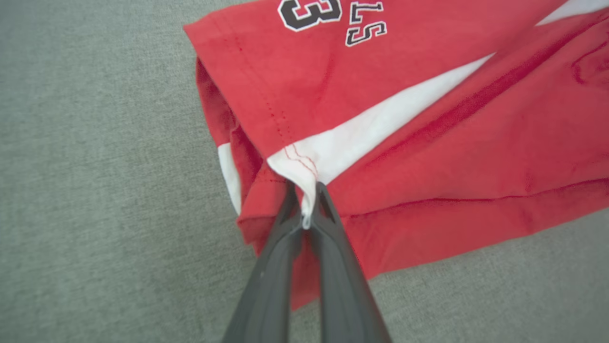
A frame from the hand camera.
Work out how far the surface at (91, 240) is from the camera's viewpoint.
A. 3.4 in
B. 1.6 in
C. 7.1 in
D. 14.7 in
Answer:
A. 3.4 in
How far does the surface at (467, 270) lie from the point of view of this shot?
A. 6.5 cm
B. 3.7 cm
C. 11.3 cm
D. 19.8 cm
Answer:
C. 11.3 cm
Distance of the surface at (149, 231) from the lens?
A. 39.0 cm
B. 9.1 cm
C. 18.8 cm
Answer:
B. 9.1 cm
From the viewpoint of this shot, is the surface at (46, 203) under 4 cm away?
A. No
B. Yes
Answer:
A. No
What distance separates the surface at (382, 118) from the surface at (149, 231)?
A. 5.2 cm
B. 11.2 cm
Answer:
B. 11.2 cm
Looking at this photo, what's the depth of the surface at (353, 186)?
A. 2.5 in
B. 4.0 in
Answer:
B. 4.0 in
